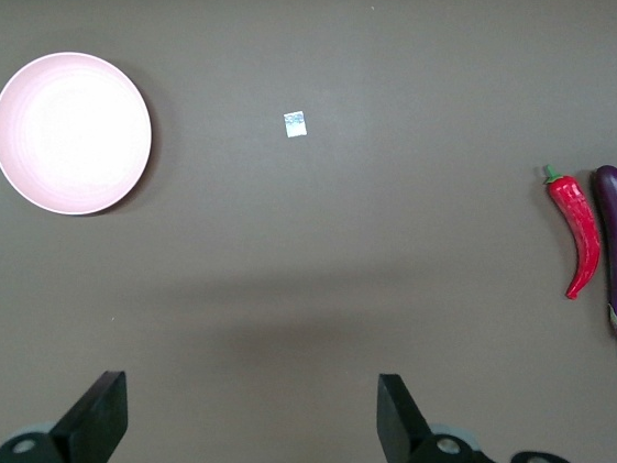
To line up with the small white tag near (295, 124), the gripper must shift right.
The small white tag near (295, 124) is at a depth of 21.3 inches.
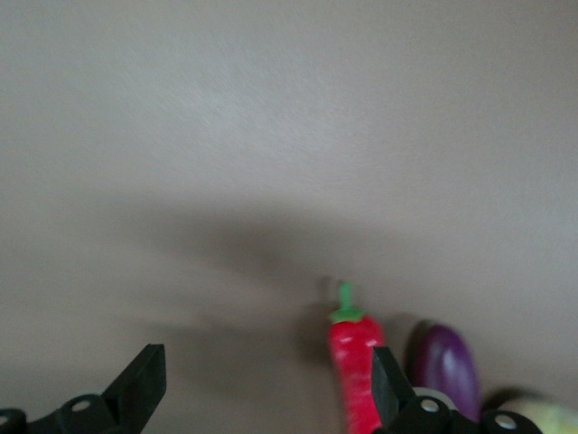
To line up with the eggplant near (446, 367), the gripper must shift right.
The chili near (354, 362) is at a depth of 8.1 inches.
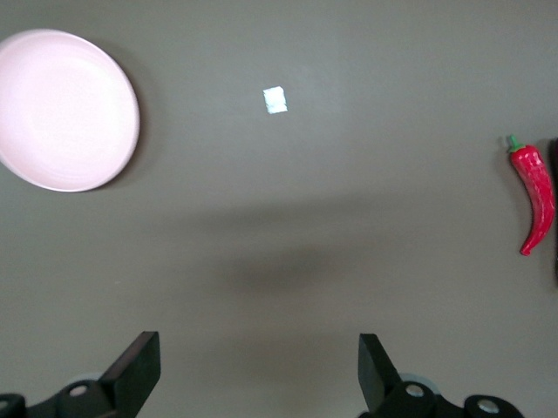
To line up with the pale pink plate near (65, 109), the gripper must shift left.
The pale pink plate near (65, 109) is at a depth of 17.6 inches.
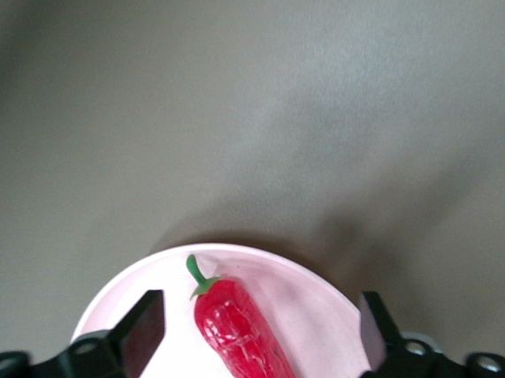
To line up with the chili near (237, 330), the gripper must shift left.
The chili near (237, 330) is at a depth of 7.2 inches.
